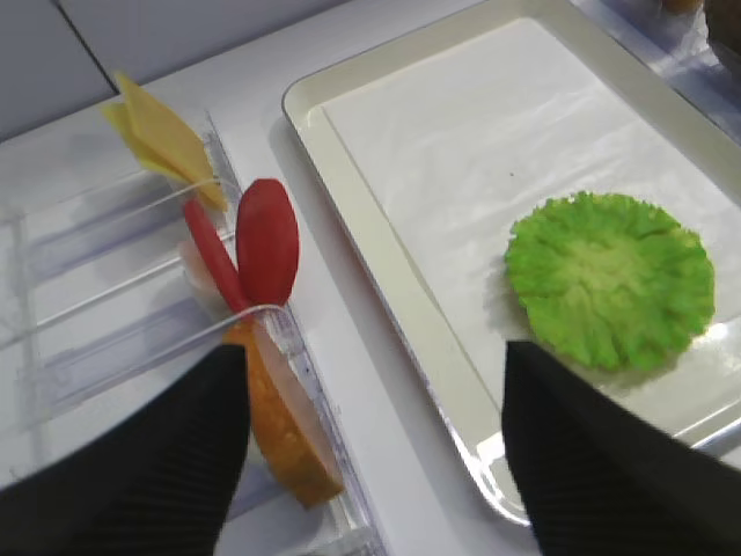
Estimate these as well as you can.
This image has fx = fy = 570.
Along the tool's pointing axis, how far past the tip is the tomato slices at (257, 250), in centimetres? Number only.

22.5

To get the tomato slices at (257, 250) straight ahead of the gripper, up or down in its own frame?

down

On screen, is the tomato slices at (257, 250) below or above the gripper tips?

above

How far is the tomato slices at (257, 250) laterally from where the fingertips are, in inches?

2.7 to the left

